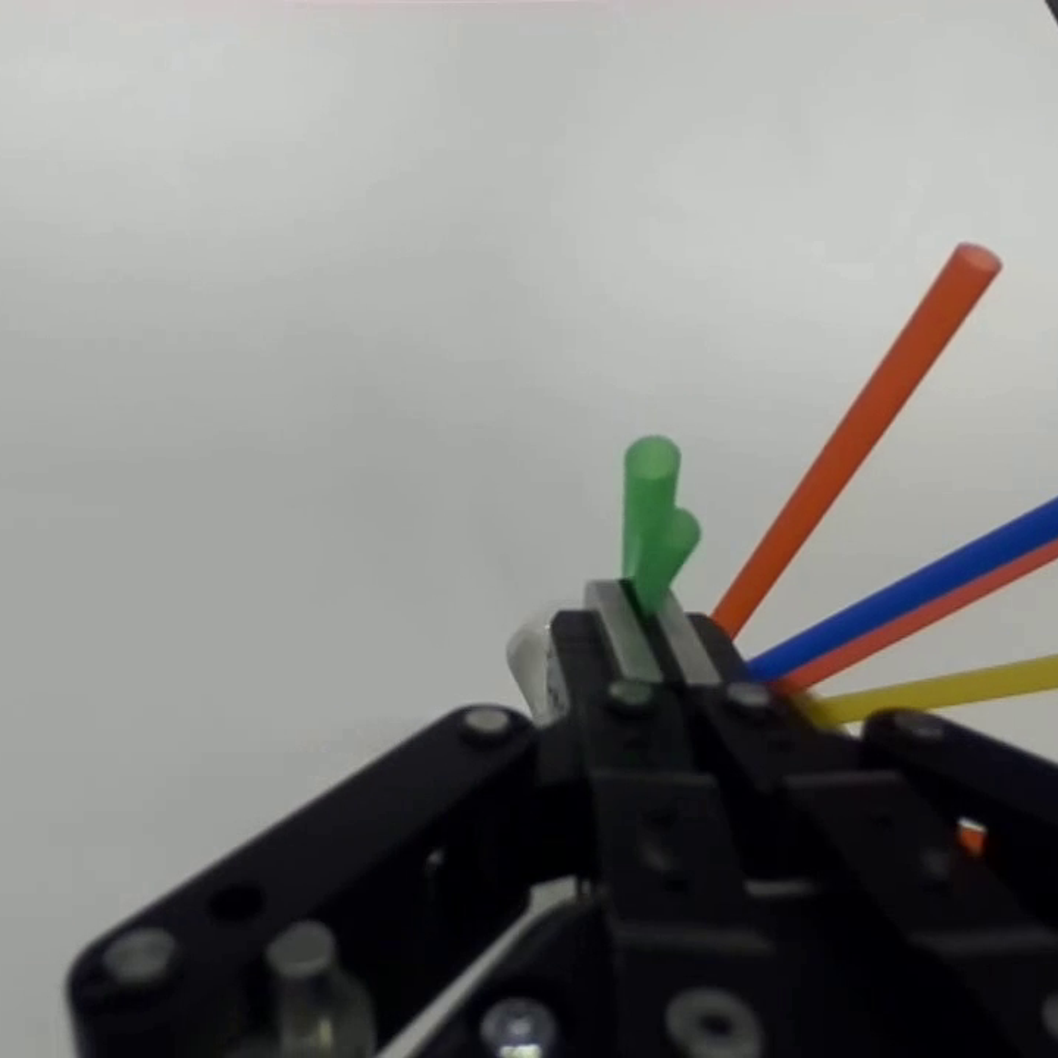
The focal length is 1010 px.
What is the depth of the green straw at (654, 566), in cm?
15.7
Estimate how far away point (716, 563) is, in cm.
40.1
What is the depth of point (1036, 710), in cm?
42.7
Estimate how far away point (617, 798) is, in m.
0.101
